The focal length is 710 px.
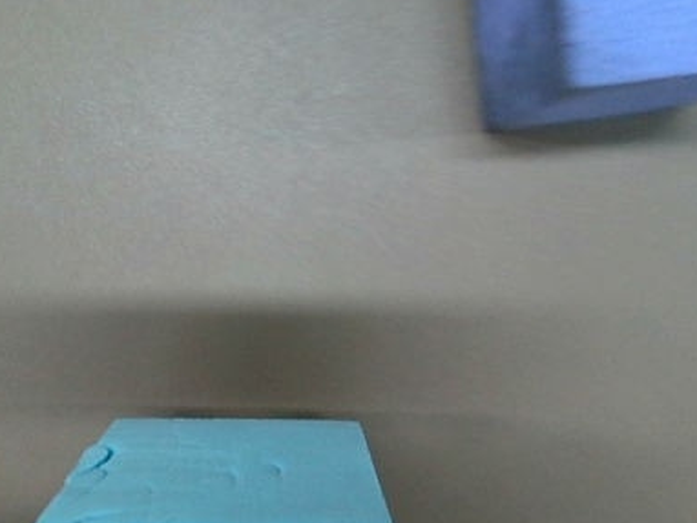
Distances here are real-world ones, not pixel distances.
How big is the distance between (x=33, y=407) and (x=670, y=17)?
18.5cm

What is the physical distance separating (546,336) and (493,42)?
3.31 inches

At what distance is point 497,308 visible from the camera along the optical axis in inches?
8.31

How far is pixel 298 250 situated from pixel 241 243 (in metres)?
0.016

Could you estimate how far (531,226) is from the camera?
21.1 cm

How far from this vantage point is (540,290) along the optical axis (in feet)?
0.696

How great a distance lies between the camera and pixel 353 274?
0.674 feet

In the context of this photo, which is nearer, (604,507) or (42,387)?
(42,387)

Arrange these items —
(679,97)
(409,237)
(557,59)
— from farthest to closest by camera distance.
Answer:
(409,237) > (679,97) > (557,59)

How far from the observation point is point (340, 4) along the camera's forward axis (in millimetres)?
201

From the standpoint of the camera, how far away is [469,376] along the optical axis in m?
0.211

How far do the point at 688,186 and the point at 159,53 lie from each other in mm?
155

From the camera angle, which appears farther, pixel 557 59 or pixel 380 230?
pixel 380 230

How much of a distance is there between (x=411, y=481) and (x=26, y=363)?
0.119 meters

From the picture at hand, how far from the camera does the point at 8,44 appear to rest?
19.0 cm

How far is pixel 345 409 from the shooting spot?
20.7 cm

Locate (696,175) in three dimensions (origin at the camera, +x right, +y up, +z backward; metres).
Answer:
(0.099, 0.024, -0.216)

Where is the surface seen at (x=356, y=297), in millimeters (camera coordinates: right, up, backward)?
(2, -11, -206)

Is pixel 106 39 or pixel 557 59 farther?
pixel 106 39

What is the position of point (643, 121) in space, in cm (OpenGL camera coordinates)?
(8.3, 3.9, -21.3)

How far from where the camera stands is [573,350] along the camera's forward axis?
0.215 meters

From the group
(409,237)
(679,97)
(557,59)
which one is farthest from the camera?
(409,237)

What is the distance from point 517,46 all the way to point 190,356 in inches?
4.66
